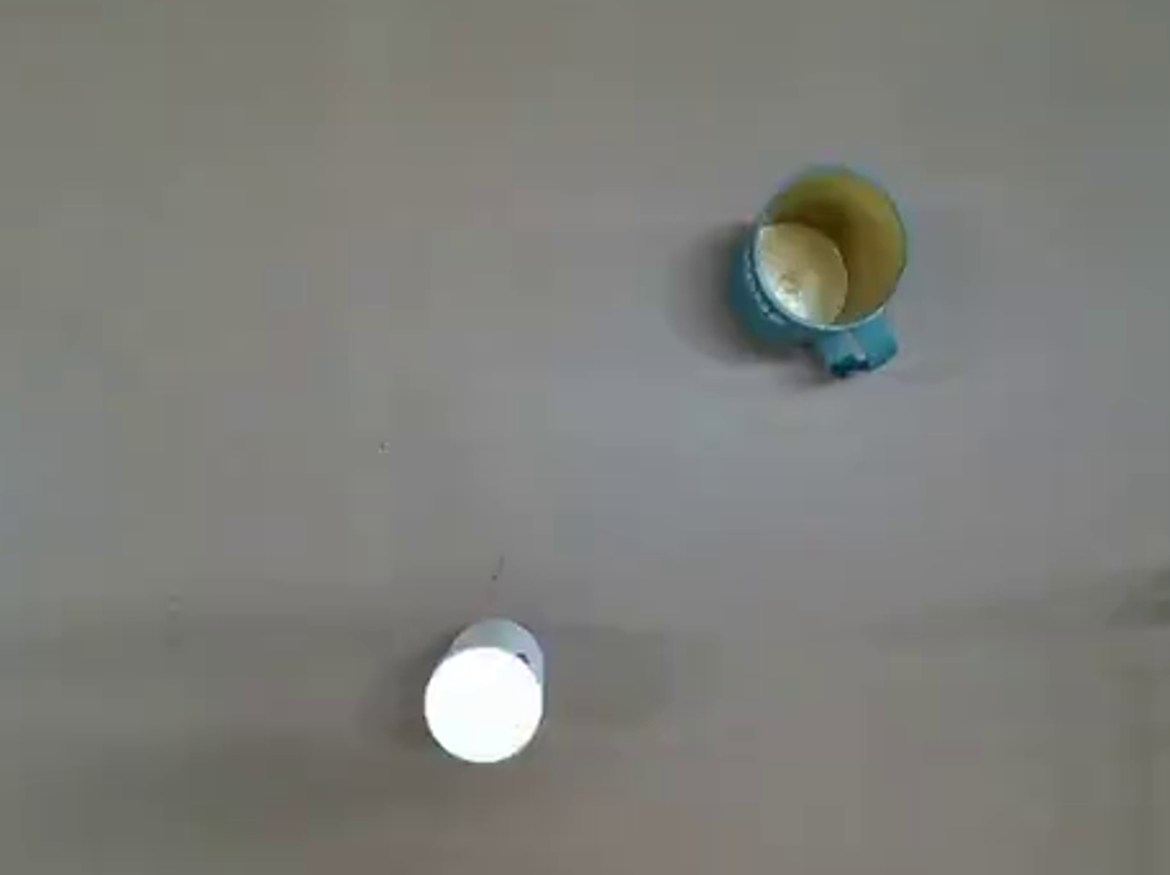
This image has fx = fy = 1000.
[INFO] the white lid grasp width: 5.7 centimetres
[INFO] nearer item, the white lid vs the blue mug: the white lid
